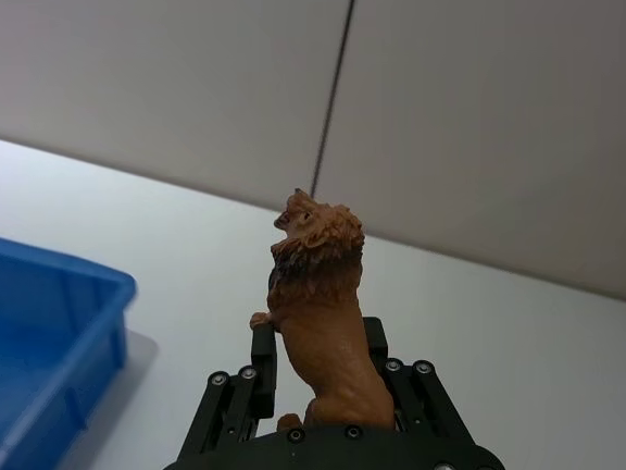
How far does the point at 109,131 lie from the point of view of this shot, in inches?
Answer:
roughly 19.7 inches
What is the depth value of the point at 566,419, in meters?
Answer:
roughly 0.345 meters
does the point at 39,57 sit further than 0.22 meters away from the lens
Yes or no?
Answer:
yes
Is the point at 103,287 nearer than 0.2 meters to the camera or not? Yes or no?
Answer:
no
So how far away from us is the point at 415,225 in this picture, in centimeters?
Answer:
roughly 48.9 centimeters
